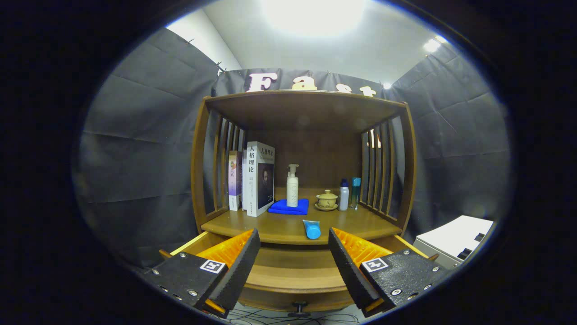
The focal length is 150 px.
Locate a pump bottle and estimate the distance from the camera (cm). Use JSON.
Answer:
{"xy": [293, 186], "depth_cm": 54.3}

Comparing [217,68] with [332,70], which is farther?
[332,70]

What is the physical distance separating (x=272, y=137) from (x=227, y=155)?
9.67 inches

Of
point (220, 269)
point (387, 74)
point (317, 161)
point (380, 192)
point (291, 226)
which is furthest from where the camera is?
point (387, 74)

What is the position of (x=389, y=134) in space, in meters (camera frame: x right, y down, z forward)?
(0.303, -0.122, 0.374)

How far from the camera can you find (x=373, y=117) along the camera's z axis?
0.411 metres

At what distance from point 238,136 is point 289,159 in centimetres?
25.0

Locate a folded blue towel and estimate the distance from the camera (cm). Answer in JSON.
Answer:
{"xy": [284, 209], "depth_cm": 49.4}

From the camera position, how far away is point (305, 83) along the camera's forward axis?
108.8 centimetres

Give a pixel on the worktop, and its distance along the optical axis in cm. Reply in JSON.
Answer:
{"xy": [288, 227], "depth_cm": 37.2}

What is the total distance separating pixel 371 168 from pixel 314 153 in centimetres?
26.2

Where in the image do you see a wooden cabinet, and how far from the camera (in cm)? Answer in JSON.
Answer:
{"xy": [306, 113], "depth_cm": 43.6}

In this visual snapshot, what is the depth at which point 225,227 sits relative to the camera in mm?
335

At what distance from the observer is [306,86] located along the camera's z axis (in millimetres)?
1084

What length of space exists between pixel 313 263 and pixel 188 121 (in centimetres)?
118.8

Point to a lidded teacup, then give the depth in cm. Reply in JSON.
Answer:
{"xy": [327, 199], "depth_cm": 51.5}

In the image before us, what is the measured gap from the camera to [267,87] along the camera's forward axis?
1100 millimetres

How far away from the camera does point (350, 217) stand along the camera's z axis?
1.447ft

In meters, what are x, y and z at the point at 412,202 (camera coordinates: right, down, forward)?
(0.297, 0.097, 0.262)

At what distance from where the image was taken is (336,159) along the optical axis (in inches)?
25.49

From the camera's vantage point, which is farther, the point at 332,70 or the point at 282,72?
the point at 332,70

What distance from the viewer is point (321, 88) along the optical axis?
111.6cm
